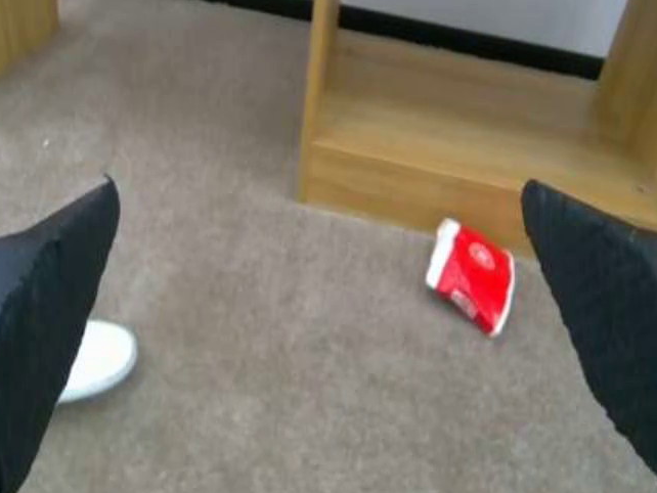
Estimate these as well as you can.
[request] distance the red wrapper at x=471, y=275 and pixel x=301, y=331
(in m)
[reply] 0.239 meters
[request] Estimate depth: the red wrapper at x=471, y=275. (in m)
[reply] 0.698 meters
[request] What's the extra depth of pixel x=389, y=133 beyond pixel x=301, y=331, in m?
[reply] 0.169 meters
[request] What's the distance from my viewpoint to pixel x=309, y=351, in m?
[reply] 0.638 meters
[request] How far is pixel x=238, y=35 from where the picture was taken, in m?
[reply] 1.221 meters
